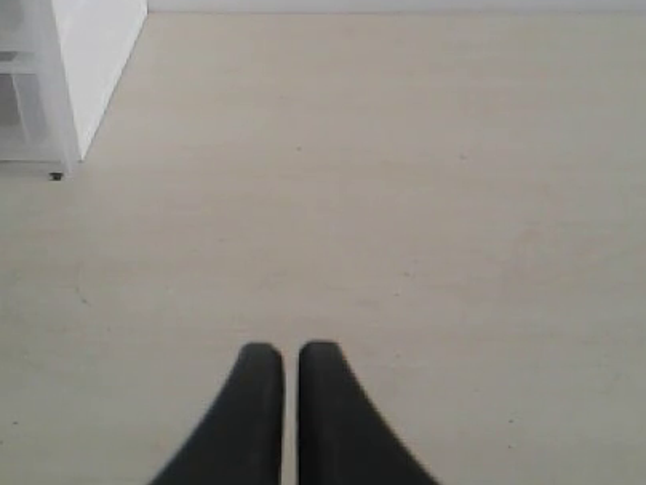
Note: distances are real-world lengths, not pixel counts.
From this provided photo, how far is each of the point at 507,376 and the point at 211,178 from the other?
210 mm

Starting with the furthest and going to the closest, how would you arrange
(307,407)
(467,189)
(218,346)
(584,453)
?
(467,189) → (218,346) → (584,453) → (307,407)

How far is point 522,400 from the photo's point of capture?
13.43 inches

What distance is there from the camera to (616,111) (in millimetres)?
532

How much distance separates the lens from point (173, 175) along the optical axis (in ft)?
1.539

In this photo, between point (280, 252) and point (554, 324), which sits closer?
point (554, 324)

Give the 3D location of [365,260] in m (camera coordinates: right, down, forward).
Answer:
(0.022, 0.009, 0.410)

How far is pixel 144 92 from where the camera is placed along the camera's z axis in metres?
0.549

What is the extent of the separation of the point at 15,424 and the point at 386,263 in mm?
189

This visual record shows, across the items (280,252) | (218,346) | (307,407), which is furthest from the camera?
(280,252)

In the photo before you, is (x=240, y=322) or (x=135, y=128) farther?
(x=135, y=128)

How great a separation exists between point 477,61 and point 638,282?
24.7 centimetres

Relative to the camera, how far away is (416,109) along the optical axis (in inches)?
20.95

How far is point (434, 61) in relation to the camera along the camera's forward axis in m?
0.590

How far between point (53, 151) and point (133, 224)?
8.1cm

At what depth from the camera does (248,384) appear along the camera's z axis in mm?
101

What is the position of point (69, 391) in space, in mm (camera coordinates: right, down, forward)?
(-109, 63, 342)

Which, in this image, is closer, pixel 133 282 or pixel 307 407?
pixel 307 407

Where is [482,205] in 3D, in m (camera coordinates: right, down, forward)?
(0.090, -0.021, 0.448)

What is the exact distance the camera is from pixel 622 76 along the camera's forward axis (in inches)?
22.48

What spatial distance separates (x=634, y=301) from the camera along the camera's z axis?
1.278 feet

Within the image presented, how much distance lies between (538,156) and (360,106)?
0.405 ft

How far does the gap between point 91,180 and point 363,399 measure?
39.7 cm
